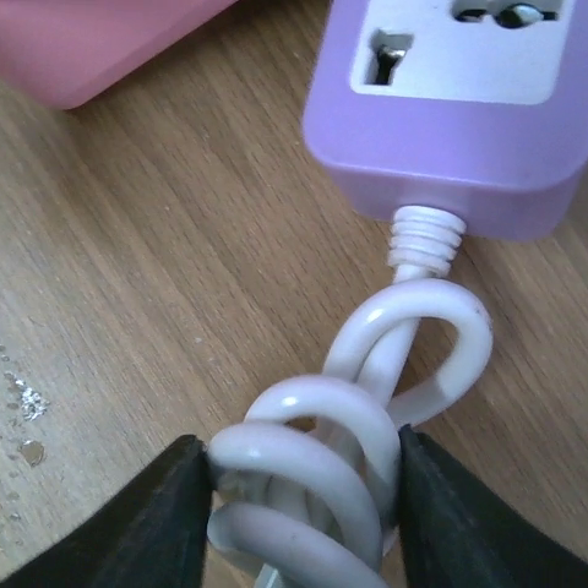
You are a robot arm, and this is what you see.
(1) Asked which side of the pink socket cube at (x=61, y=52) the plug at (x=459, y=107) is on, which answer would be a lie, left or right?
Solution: left
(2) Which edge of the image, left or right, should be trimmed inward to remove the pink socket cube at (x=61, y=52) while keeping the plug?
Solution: left
